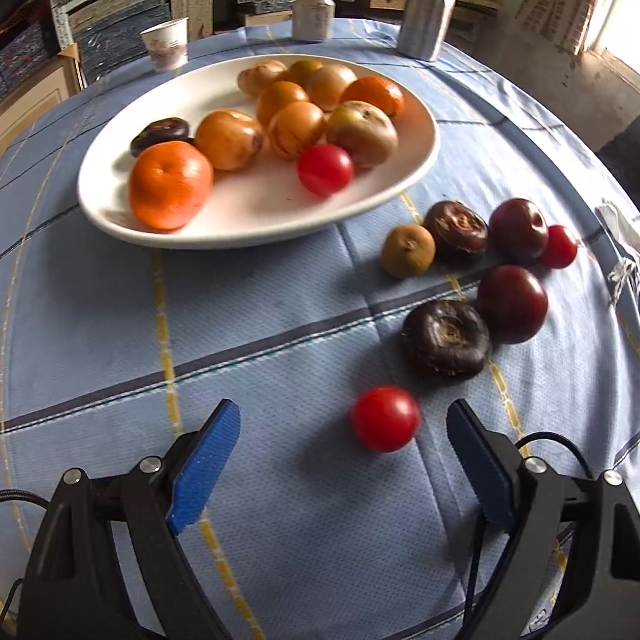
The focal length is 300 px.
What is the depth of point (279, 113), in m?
0.149
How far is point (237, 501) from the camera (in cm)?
10.9
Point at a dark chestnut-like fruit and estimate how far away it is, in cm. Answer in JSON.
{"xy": [446, 338], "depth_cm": 12.5}
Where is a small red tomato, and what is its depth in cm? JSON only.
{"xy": [385, 418], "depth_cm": 10.8}
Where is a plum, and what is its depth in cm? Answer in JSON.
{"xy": [512, 302], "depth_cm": 12.6}
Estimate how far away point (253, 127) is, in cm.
14.5
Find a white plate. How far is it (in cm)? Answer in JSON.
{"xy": [258, 232], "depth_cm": 11.4}
